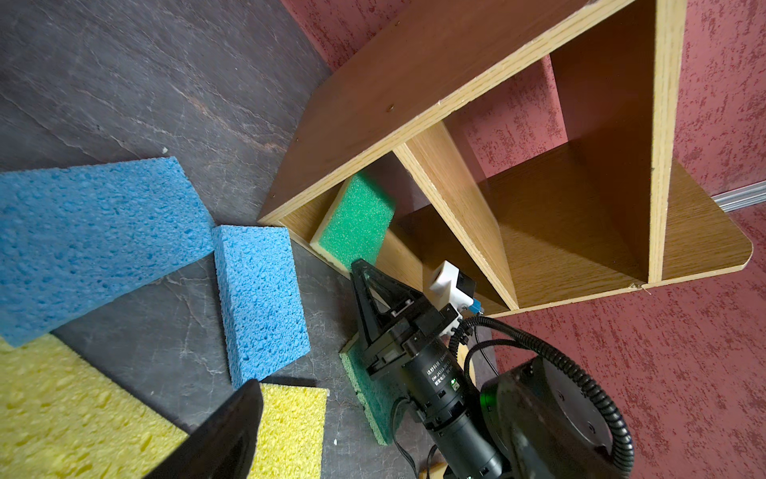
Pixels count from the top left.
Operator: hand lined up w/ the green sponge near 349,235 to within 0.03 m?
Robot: No.
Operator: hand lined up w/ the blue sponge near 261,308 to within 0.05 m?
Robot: No.
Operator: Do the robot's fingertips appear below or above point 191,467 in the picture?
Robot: Above.
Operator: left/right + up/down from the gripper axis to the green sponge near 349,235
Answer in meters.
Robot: Left: 0.029 m, down: 0.043 m.
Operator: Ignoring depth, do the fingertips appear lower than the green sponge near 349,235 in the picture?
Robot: Yes.
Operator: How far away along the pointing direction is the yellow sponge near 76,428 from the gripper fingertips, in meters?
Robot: 0.023 m.
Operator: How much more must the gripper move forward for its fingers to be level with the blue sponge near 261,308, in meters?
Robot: 0.125 m.
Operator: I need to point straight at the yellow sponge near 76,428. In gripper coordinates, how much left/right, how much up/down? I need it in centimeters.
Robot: Left: 15.5 cm, down: 5.6 cm.
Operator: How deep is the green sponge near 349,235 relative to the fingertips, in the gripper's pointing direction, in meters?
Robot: 0.206 m.
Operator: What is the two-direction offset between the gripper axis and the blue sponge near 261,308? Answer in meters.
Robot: Left: 0.100 m, down: 0.069 m.
